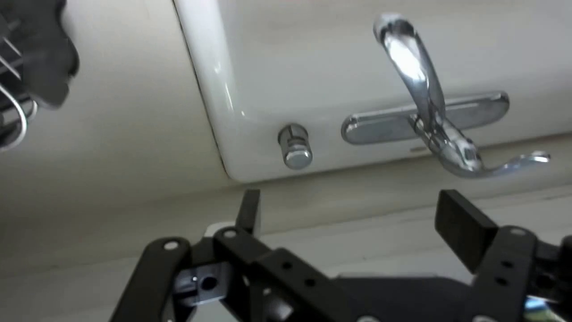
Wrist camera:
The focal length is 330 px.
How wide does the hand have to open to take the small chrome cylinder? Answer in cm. around 3.9 centimetres
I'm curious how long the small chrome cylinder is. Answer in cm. around 6.9 centimetres
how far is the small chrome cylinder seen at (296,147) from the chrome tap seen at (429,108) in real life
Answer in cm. around 17.2 centimetres
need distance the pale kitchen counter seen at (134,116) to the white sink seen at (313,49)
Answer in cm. around 25.0 centimetres
